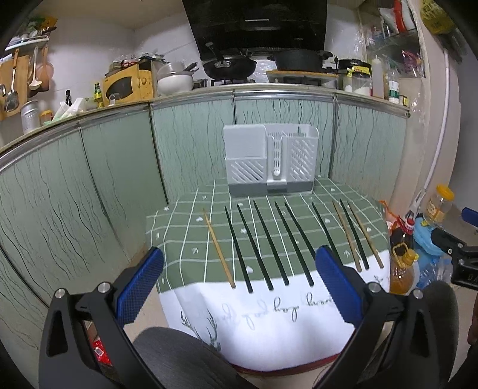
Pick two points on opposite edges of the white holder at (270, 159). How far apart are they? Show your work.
True size ~ 19.6 cm
Edge pixels: (270, 123), (272, 194)
Apparent size = sqrt((272 - 270)**2 + (194 - 123)**2) = 71 px
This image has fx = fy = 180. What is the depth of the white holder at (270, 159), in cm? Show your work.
Depth = focal length * true size / apparent size = 180 * 19.6 / 71 = 49.7 cm
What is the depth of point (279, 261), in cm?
30.2
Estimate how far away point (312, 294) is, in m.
0.237
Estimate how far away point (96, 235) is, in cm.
54.1
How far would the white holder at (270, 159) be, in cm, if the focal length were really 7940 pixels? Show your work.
Depth = focal length * true size / apparent size = 7940 * 19.6 / 71 = 2191.9 cm
